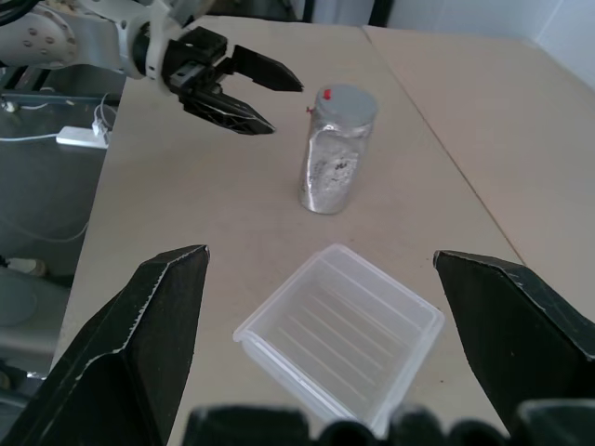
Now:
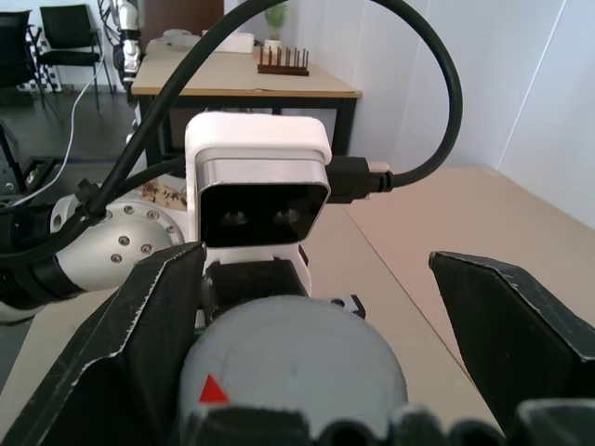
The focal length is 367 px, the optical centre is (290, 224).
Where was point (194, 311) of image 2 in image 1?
on the gripper
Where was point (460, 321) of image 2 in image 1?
on the gripper
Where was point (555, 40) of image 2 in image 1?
out of view
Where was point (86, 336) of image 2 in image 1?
on the gripper
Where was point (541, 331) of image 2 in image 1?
on the gripper
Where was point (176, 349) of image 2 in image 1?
on the gripper
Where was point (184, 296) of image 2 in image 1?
on the gripper
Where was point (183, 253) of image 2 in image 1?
on the gripper
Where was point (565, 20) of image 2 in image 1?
out of view
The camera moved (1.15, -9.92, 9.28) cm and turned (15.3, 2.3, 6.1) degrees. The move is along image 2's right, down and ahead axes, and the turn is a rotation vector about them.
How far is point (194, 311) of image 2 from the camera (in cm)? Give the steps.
In image 1: it moves with the camera, so can't triangulate
Depth by eye ≈ 8.3 cm
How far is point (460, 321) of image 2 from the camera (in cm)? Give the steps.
In image 1: it moves with the camera, so can't triangulate
Depth by eye ≈ 8.7 cm
